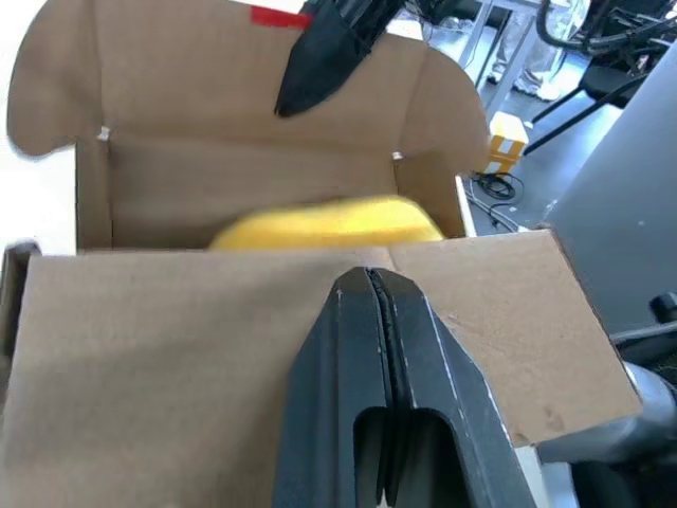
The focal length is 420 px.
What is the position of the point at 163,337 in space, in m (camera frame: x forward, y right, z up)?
(0.088, -0.037, -0.017)

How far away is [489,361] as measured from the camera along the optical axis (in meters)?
0.103

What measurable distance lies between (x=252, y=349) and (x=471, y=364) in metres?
0.046

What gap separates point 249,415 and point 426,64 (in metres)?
0.209

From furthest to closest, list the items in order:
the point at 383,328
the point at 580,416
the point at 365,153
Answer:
1. the point at 365,153
2. the point at 580,416
3. the point at 383,328

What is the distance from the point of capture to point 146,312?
0.297ft

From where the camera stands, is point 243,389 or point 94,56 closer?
point 243,389

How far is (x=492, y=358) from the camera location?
0.104m

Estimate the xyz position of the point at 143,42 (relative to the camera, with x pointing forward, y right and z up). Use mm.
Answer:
(189, -89, 97)

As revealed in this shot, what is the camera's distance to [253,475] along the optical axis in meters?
0.075

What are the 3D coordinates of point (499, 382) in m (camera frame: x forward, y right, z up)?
(0.100, 0.039, -0.031)

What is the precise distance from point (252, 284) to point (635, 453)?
1.272ft

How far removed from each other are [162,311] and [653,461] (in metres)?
0.409

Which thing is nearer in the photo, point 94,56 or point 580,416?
point 580,416

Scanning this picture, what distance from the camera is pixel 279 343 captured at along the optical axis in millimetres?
92

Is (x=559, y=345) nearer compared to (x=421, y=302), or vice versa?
(x=421, y=302)

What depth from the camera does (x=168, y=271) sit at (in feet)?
0.321

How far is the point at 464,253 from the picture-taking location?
122 millimetres

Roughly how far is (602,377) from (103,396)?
0.387ft

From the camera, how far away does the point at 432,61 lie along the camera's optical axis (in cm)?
22.6

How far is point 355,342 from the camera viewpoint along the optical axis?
0.066m

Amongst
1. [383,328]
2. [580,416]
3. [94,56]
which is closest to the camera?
[383,328]

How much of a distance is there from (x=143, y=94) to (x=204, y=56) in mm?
42
